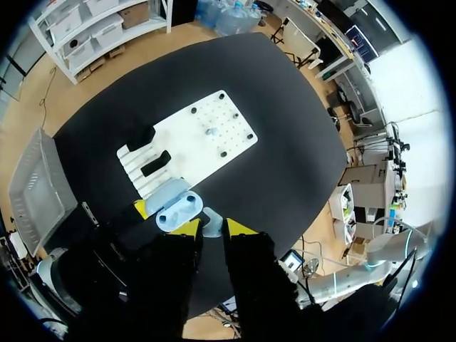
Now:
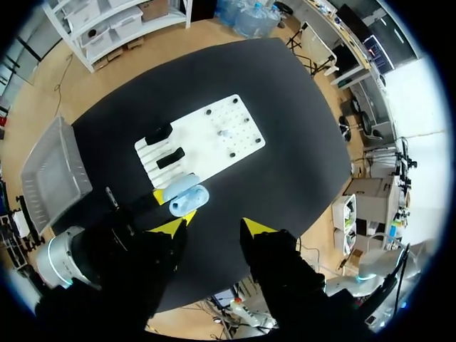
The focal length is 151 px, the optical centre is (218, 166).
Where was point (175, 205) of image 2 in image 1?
[163, 218]
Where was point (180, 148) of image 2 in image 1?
[165, 151]
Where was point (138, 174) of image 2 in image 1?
[123, 184]
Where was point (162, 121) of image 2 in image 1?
[144, 125]
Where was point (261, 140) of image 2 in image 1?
[253, 135]
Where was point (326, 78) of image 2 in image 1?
[310, 71]
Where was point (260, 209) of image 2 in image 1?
[259, 210]
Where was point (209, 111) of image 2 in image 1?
[194, 109]
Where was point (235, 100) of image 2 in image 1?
[221, 96]
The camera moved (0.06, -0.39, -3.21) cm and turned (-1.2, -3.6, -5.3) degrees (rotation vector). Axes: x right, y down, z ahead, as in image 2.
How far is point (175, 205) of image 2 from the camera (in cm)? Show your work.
In image 1: (163, 218)
Lens distortion: too large to triangulate
Depth ≈ 17.0 cm
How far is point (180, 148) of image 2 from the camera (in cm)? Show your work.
In image 1: (165, 151)
Lens distortion: small
Corrected for the turn = (165, 151) rotated by (1.2, 3.6, 5.3) degrees = (177, 144)
Disparity in y = 144 − 148 = -4 px, too small to triangulate
Depth ≈ 30.4 cm
